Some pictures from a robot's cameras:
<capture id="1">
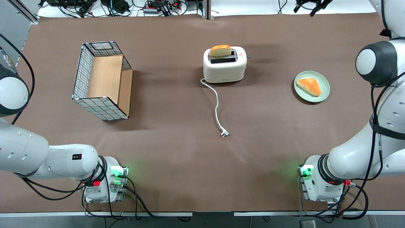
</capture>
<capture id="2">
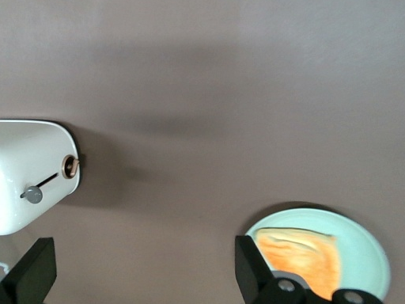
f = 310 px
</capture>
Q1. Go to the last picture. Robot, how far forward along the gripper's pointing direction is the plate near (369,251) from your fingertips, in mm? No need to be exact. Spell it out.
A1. two hundred fifty millimetres

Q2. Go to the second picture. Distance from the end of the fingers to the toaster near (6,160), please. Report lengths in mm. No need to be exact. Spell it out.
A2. three hundred eleven millimetres

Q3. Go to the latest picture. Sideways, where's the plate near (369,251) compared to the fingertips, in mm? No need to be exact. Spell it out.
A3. right: two hundred ninety-one millimetres

